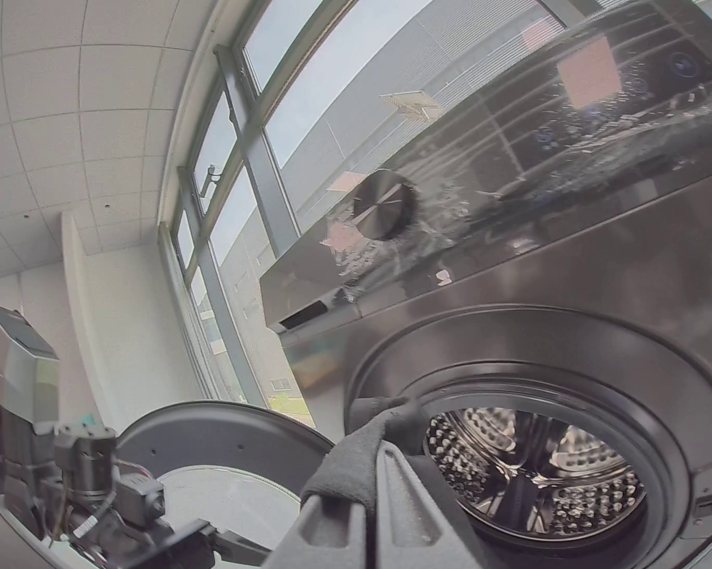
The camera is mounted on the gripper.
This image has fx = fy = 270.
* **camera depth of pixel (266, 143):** 151.4 cm
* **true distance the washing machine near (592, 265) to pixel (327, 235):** 23.9 cm
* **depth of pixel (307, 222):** 133.1 cm
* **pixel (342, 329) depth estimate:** 30.2 cm
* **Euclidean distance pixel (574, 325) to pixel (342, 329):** 22.4 cm
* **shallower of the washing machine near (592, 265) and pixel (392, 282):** the washing machine near (592, 265)
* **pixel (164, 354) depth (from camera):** 296.3 cm
